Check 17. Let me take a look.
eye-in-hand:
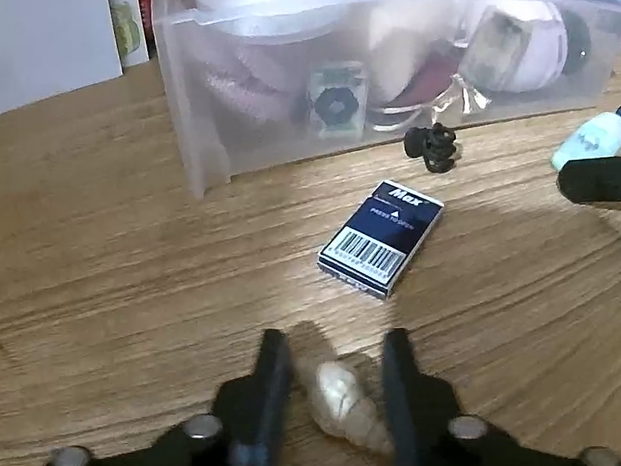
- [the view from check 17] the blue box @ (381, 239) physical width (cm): 2.7
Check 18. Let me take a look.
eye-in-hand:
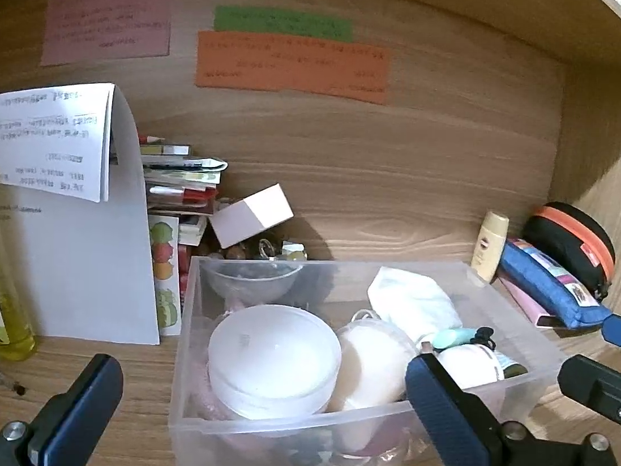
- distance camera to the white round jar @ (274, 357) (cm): 15.6
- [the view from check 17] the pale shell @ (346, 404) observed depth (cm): 10.9
